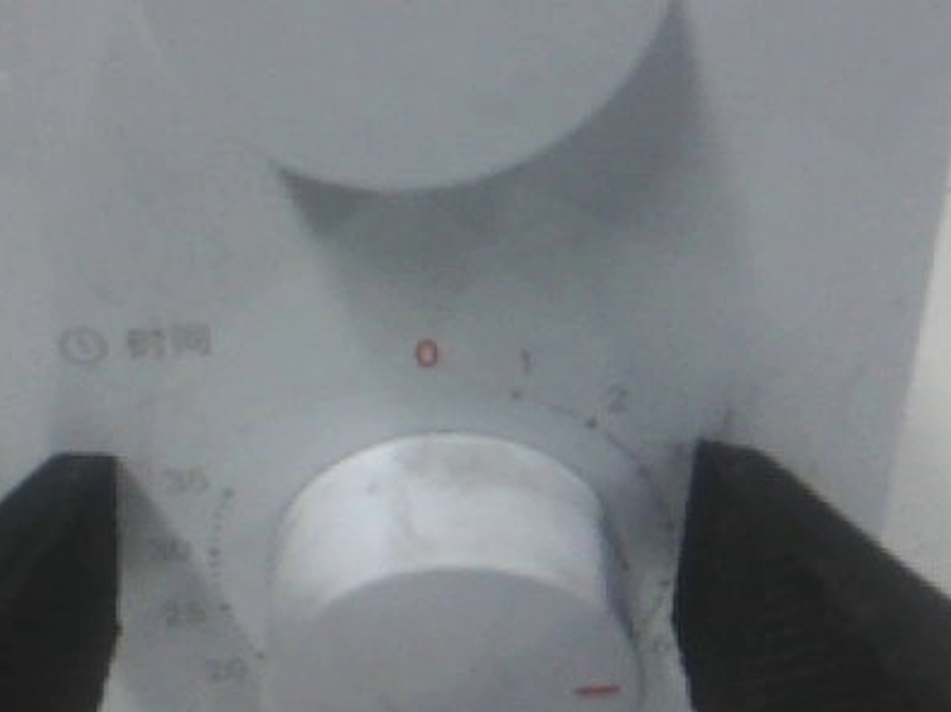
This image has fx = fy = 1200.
How far is the knob @ 454,667 from the fingertips, broken down into sideways, up-down and forward-back? Round it.
right: 0 centimeters, then down: 1 centimeter, then back: 1 centimeter
